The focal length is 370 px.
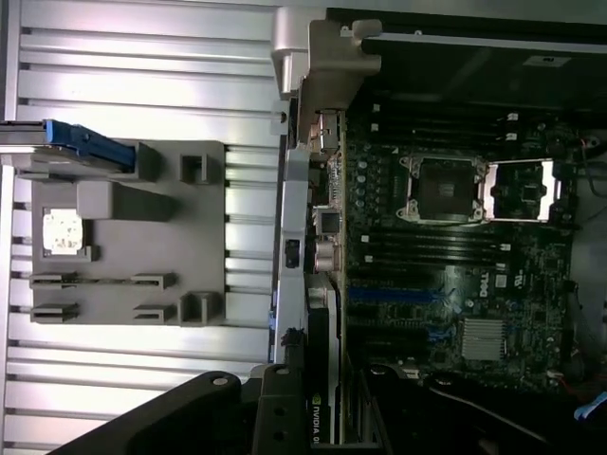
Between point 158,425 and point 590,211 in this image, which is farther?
point 590,211

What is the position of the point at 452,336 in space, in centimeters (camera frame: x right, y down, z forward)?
(16.4, 11.3, 40.4)

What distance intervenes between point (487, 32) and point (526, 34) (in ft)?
0.088

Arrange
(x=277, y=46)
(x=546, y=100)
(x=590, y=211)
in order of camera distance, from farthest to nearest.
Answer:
(x=590, y=211)
(x=546, y=100)
(x=277, y=46)

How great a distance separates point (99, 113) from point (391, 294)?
38.7 cm

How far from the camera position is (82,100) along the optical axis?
1.390 feet

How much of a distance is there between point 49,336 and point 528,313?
1.786 ft

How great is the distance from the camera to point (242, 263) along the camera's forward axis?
425mm

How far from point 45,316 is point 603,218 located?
0.627 m

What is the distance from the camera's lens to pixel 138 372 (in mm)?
429

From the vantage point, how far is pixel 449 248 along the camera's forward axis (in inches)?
15.82

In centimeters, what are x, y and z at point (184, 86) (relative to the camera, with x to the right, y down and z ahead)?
(-13.4, -16.5, 42.0)

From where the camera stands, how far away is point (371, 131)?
0.396m

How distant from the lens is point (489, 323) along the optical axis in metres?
0.399

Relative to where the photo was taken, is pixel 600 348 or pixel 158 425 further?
pixel 600 348

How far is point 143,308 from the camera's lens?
1.330 feet

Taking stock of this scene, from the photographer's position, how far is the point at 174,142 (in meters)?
0.418

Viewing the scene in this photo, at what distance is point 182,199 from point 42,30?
25.5 centimetres

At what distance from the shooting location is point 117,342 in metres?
0.429

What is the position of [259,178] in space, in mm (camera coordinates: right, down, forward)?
(-49, -60, 422)

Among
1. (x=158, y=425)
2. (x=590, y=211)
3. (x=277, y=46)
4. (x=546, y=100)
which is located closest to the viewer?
(x=158, y=425)

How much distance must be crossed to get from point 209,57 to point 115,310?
30.6 cm

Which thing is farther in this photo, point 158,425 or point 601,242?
point 601,242
